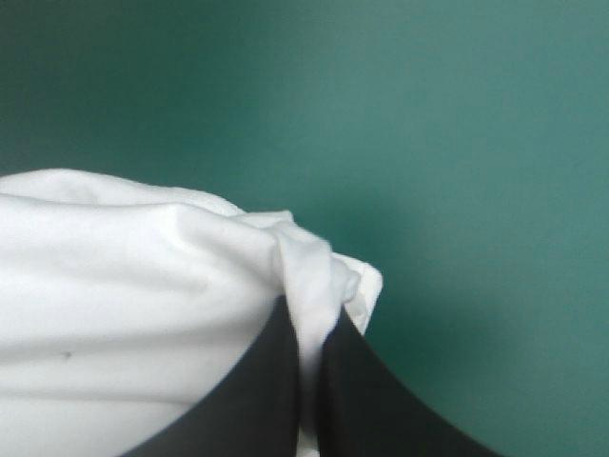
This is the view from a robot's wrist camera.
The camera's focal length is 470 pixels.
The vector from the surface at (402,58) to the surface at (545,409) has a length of 12.0 centimetres.
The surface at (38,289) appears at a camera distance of 13.4 centimetres.
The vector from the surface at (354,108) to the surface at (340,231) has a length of 4.2 centimetres.
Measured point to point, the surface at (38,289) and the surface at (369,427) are 10.8 centimetres apart.
